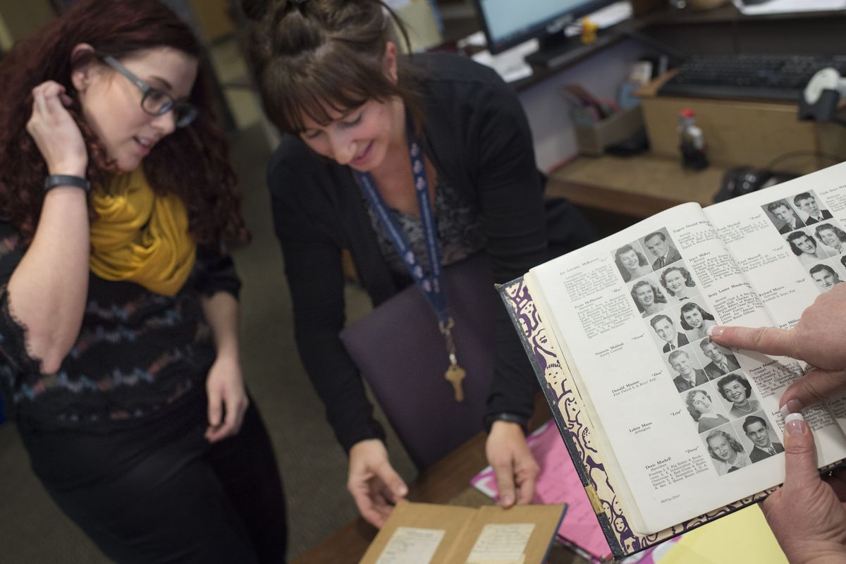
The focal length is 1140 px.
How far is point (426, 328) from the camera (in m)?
1.79
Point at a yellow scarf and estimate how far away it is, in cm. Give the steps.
Pixel: (140, 236)
Edges: (110, 183), (176, 292)
Span in pixels = √((176 - 110)² + (292 - 183)²) = 127 px
True span ≈ 19.3 cm
Distance = focal length × true span / span in pixels = 1140 × 19.3 / 127 = 173.2 cm
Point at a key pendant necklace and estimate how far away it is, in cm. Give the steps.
Pixel: (411, 261)
Edges: (406, 124), (462, 401)
Span in pixels = √((462 - 406)² + (401 - 124)²) = 283 px
True span ≈ 43.6 cm
Distance = focal length × true span / span in pixels = 1140 × 43.6 / 283 = 175.6 cm
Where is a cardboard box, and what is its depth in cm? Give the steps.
Pixel: (608, 131)
Edges: (578, 146), (642, 115)
Span in pixels = √((642 - 578)² + (146 - 115)²) = 71 px
True span ≈ 15.3 cm
Distance = focal length × true span / span in pixels = 1140 × 15.3 / 71 = 245.7 cm
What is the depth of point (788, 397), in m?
1.22
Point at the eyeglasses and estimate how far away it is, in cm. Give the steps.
Pixel: (156, 96)
Edges: (101, 56), (190, 122)
Span in pixels = √((190 - 101)² + (122 - 56)²) = 111 px
True span ≈ 16.2 cm
Distance = focal length × true span / span in pixels = 1140 × 16.2 / 111 = 166.4 cm
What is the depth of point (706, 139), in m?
2.22
